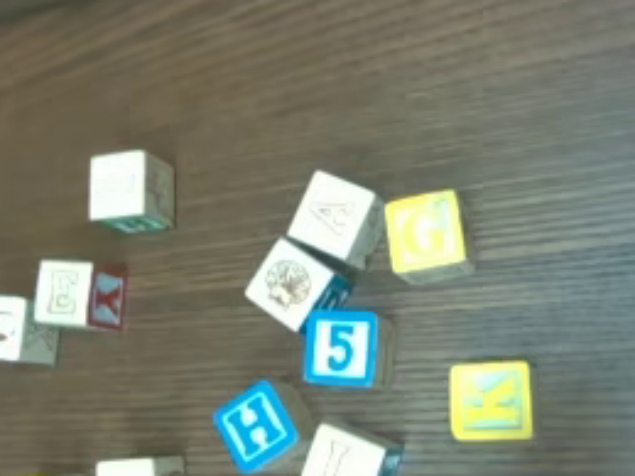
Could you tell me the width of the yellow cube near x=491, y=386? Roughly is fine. Close to 3 cm.
